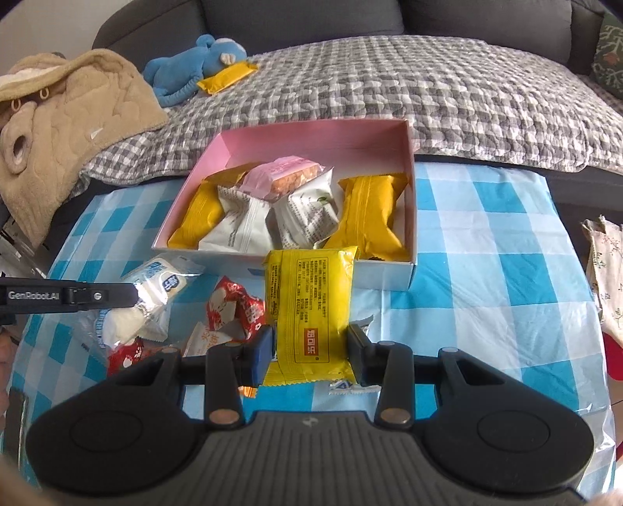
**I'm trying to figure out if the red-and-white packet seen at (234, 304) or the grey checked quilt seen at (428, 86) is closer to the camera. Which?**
the red-and-white packet

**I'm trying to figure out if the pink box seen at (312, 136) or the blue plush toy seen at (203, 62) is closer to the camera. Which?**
the pink box

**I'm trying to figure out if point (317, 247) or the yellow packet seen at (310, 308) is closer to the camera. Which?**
the yellow packet seen at (310, 308)

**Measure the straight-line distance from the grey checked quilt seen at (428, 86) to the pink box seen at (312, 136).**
18.3 centimetres

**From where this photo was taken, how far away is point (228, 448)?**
4.6 centimetres

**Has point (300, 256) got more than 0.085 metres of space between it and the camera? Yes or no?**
yes

